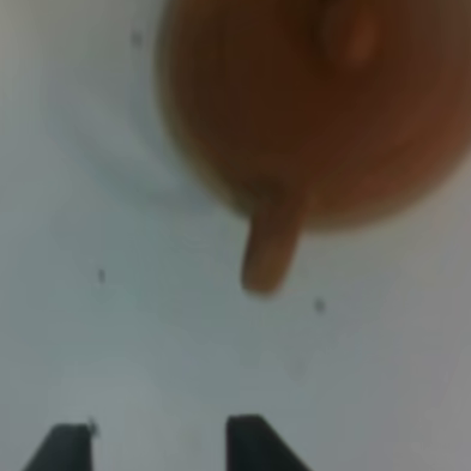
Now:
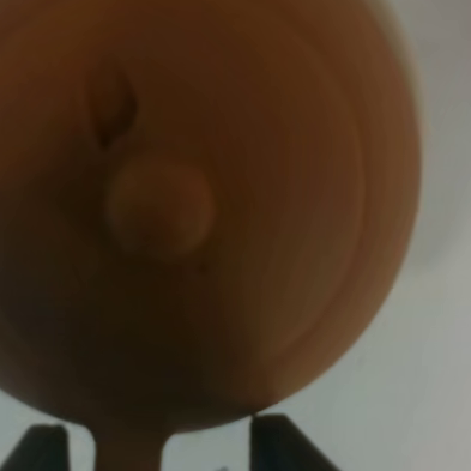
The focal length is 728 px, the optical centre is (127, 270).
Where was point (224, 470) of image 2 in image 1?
[310, 297]
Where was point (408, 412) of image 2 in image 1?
[451, 276]
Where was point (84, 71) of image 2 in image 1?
out of view
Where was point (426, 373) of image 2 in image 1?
[469, 248]
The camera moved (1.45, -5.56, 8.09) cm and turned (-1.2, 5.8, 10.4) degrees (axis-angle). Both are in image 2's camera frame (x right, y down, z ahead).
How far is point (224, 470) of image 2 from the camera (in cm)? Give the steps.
Same point in image 1: (310, 297)
Lens distortion: small
Without the rotation = (310, 297) rotated by (1.2, -5.8, -10.4) degrees = (234, 255)
Shift in y = 255 - 470 = -215 px
Pixels from centre = 255 - 270 = -15 px
Depth = (focal length · move down - pixels from centre · move ahead) / shift = (728 · (-5.56) - (-15) · 8.09) / (-215) = (-4047.68 - (-121.35)) / (-215) = -3926.33 / (-215) = 18.3 cm
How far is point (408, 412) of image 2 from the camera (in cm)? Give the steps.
Same point in image 1: (451, 276)
Lens distortion: small
Without the rotation = (451, 276) rotated by (1.2, -5.8, -10.4) degrees = (361, 211)
Shift in y = 211 - 412 = -201 px
Pixels from centre = 211 - 270 = -59 px
Depth = (focal length · move down - pixels from centre · move ahead) / shift = (728 · (-5.56) - (-59) · 8.09) / (-201) = (-4047.68 - (-477.31)) / (-201) = -3570.37 / (-201) = 17.8 cm
